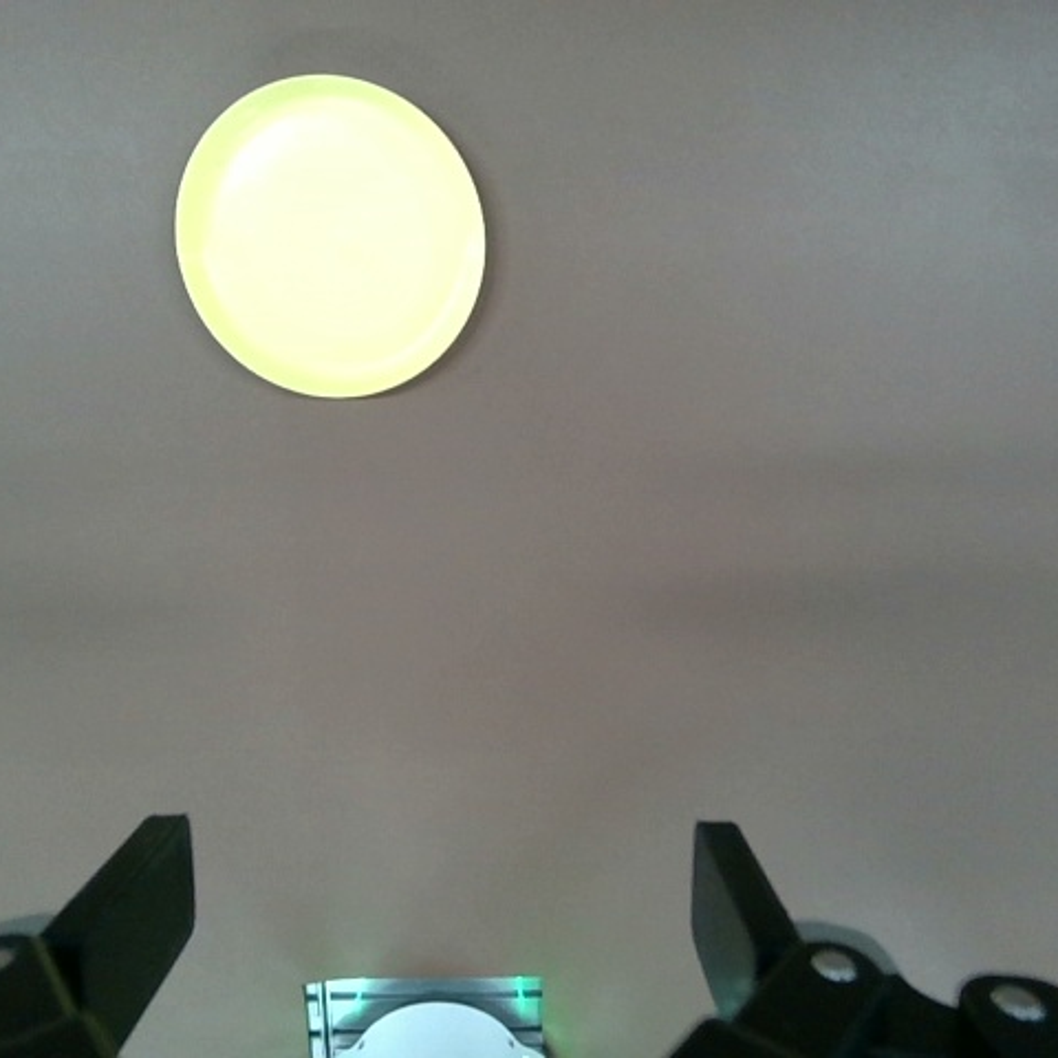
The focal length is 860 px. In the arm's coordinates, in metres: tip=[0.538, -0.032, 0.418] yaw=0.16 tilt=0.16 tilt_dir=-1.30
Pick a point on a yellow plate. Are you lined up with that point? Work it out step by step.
Yellow plate: at (331, 234)
Where the gripper would land: (473, 453)
Gap right in the picture ≈ -0.084 m
Gap up in the picture ≈ 0.138 m
Picture right, in the arm's axes = (cos(yaw), sin(yaw)) = (cos(0.16), sin(0.16)) = (0.987, 0.159)
Picture up, in the arm's axes = (-sin(yaw), cos(yaw)) = (-0.159, 0.987)
Move = gap right · picture right + gap up · picture up = -0.084 · (0.987, 0.159) + 0.138 · (-0.159, 0.987) = (-0.105, 0.123) m
Goal = tip + move = (0.538, -0.032) + (-0.105, 0.123) = (0.433, 0.091) m
Distance to move = √((-0.105)² + 0.123²) = 0.162 m
Lined up (within 0.02 m)? 0.162 ≥ 0.02, so no
